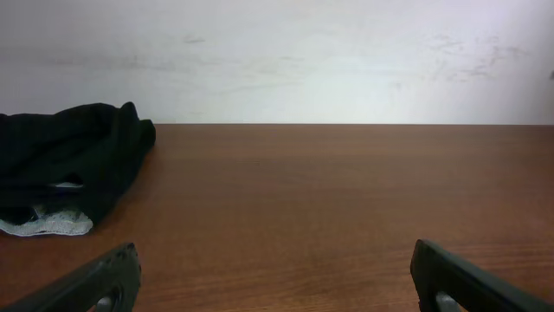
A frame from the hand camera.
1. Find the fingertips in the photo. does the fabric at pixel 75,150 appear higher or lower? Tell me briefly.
The fabric at pixel 75,150 is higher in the photo.
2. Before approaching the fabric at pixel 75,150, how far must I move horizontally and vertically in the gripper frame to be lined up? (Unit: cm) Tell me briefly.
You'd move 25.4 cm to the left and 7.5 cm down.
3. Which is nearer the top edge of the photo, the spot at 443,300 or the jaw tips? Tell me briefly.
The jaw tips are closer to the top edge than the spot at 443,300.
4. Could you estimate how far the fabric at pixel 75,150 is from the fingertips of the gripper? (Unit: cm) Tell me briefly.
My estimate: 36.1 cm.
